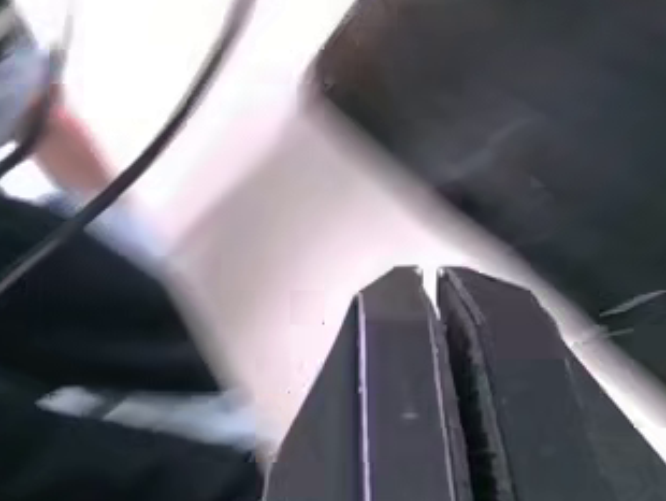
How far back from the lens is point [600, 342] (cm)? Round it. The camera is 18 cm from point [600, 342].
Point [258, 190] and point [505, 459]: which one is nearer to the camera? point [505, 459]
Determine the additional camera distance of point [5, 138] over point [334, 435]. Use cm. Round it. 22 cm.
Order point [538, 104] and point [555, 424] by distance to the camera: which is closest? It looks like point [555, 424] is nearer.
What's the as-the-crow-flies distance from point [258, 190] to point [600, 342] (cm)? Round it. Somewhere around 12 cm.
